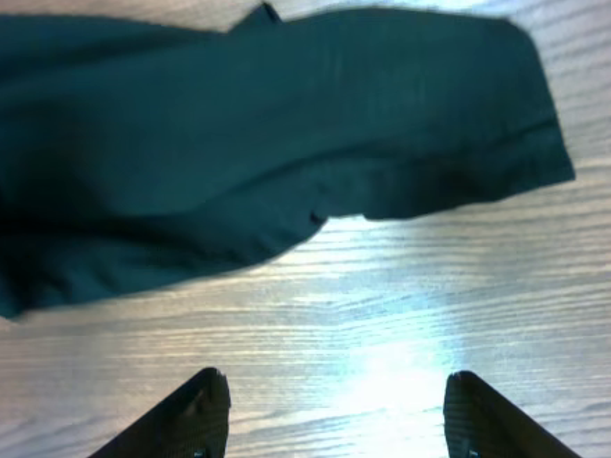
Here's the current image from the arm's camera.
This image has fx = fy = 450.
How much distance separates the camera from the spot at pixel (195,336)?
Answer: That's 366 mm.
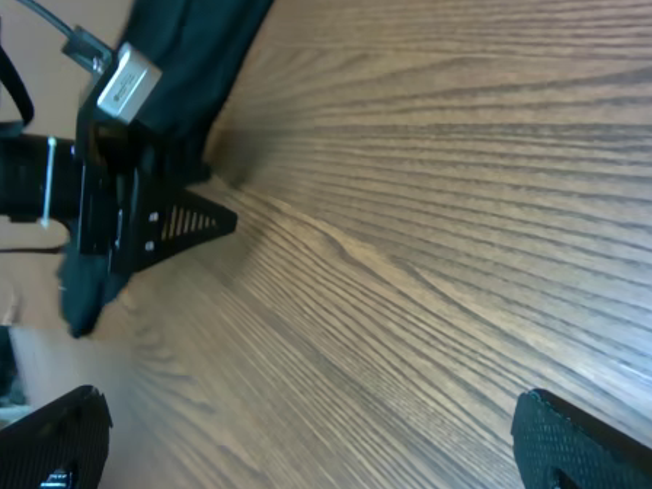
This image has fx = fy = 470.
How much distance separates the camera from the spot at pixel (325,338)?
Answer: That's 296 mm.
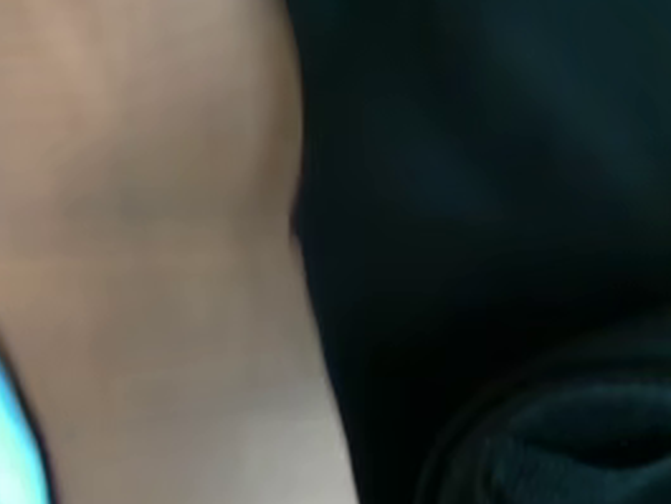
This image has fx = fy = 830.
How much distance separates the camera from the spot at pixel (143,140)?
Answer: That's 346 mm.
